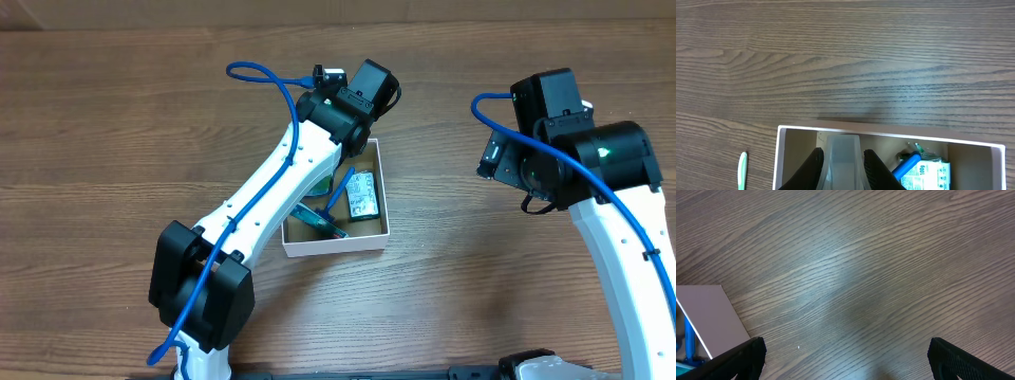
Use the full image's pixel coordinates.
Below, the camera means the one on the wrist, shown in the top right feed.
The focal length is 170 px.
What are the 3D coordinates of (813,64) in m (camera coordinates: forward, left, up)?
(0.271, 0.052, 0.049)

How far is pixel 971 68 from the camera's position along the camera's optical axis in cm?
22.7

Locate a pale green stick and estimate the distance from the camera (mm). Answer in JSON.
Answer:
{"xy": [743, 170], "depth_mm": 273}

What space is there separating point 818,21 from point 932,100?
209 millimetres

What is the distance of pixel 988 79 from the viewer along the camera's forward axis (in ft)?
0.728

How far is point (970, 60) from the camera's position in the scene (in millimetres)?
228

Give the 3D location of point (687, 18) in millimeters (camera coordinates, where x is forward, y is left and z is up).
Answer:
(329, 305, 149)

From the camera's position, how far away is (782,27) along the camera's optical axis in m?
0.287

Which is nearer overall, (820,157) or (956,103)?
(820,157)

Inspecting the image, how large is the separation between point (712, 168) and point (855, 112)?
264mm

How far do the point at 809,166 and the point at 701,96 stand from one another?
13.44 inches

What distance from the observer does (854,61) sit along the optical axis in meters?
0.259

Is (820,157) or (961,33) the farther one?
(961,33)

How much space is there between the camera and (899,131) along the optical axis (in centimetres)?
15.8

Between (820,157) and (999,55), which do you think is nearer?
(820,157)

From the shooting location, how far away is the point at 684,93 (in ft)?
1.033

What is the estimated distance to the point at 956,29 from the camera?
0.769 ft

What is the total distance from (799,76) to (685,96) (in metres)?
0.229
